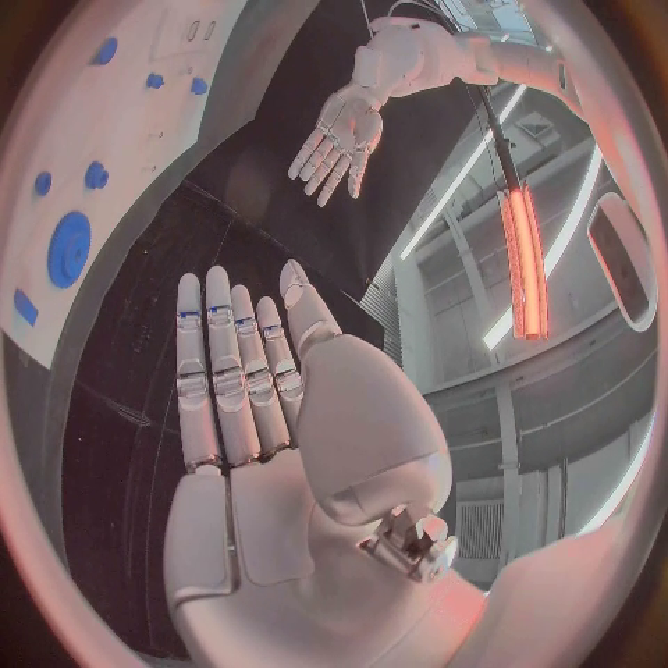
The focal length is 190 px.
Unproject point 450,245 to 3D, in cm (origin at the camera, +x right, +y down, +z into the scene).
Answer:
(188.9, -109.0, 241.0)

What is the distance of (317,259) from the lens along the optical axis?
97.0 centimetres

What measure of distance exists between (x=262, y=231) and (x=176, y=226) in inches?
15.43

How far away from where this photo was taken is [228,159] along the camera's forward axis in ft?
2.095

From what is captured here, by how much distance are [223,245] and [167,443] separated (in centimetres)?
65.6

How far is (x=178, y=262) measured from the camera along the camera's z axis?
570 mm

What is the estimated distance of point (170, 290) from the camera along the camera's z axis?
55.4cm

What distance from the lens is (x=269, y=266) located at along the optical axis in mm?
790

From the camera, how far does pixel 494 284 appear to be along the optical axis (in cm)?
199.2

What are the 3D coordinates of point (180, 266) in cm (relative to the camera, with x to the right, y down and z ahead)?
(-57.1, -20.9, 57.5)

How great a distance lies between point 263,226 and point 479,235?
10.074 feet

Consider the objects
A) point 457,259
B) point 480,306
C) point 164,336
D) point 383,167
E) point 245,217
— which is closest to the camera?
point 164,336

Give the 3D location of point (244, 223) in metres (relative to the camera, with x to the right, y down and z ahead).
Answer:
(-0.378, -0.402, 0.746)

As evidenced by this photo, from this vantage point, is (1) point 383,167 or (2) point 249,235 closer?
(2) point 249,235

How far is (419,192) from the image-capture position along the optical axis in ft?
3.560

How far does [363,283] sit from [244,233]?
2.441 feet

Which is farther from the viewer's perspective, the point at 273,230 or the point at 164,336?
the point at 273,230

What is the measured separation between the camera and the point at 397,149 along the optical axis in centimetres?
90.0

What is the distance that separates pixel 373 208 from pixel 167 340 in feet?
4.114

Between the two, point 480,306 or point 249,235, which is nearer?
point 249,235

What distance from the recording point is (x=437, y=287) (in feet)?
8.635

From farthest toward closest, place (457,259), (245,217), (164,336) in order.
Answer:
(457,259) → (245,217) → (164,336)

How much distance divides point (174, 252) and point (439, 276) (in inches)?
123.32
